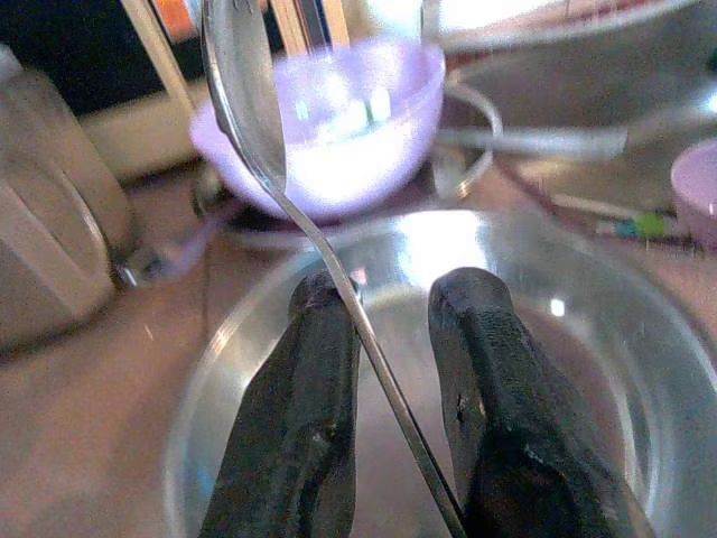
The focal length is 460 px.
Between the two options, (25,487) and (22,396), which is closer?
(25,487)

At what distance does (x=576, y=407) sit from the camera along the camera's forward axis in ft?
0.198

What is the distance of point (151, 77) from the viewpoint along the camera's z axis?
0.297 m

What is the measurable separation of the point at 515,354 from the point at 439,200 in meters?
0.176

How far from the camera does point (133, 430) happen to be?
7.51 inches

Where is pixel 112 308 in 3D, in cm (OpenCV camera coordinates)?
(-14.0, 2.2, 25.5)

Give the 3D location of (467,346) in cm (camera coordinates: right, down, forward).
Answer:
(1.7, 1.2, 7.0)

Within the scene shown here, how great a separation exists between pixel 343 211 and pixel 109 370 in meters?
0.140

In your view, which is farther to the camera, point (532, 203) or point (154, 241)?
point (154, 241)

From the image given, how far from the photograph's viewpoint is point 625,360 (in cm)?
15.6

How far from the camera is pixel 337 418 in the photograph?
0.198 ft

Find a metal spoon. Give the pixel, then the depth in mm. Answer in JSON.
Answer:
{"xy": [241, 79], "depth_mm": 102}

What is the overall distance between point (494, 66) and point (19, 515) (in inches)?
18.15

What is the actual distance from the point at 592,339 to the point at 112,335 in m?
0.230

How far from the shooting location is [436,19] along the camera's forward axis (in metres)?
0.480

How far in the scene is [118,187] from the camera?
28.5cm

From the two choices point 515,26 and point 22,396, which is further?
point 515,26

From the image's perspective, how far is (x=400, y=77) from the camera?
0.270 metres
